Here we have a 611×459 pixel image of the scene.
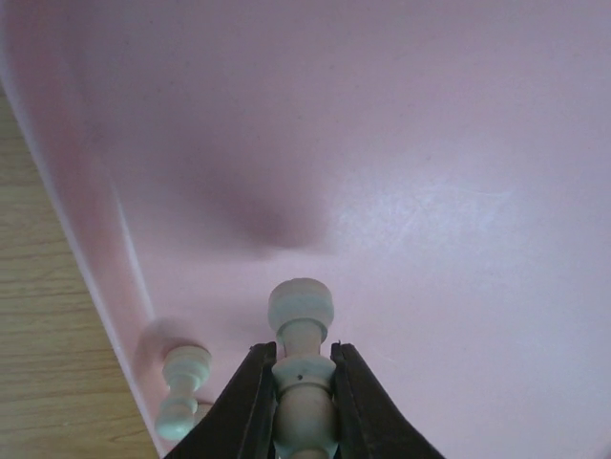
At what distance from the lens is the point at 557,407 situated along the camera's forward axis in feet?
0.544

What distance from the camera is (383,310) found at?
12.6 cm

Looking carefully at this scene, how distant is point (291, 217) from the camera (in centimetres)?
10.4

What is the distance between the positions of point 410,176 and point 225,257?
0.057 metres

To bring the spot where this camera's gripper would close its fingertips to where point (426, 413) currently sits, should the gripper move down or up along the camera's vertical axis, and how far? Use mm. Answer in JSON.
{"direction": "down", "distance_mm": 46}

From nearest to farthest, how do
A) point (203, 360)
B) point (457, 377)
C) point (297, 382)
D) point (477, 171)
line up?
1. point (297, 382)
2. point (477, 171)
3. point (203, 360)
4. point (457, 377)

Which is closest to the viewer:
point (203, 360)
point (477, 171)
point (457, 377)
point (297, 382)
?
point (297, 382)

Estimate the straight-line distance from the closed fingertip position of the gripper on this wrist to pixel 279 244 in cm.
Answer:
3.4

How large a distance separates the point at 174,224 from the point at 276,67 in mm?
50

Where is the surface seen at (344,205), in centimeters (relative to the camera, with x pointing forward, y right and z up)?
(10.3, 1.2, 0.7)

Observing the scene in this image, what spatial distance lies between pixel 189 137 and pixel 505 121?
78 millimetres

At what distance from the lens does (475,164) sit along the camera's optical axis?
0.099 metres

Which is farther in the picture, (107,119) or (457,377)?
(457,377)

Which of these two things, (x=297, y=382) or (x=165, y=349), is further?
(x=165, y=349)

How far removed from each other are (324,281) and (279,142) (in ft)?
0.155

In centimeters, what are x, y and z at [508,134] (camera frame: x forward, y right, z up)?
(9.4, 5.3, 2.5)

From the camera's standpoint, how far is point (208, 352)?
0.436 feet

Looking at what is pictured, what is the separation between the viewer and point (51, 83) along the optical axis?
0.078m

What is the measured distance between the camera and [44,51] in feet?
0.245

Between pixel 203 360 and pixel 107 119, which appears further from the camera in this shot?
pixel 203 360

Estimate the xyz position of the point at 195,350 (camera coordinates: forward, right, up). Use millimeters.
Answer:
(129, -37, -41)

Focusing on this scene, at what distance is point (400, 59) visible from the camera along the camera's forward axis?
3.28 inches

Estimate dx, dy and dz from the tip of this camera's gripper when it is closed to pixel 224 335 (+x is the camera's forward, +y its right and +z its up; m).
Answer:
(0.033, -0.027, -0.001)

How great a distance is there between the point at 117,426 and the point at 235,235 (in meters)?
0.117

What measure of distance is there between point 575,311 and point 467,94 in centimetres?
9.5

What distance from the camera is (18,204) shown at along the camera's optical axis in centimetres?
10.0

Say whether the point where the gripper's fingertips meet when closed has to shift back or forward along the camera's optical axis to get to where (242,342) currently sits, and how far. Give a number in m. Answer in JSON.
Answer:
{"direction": "forward", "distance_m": 0.036}
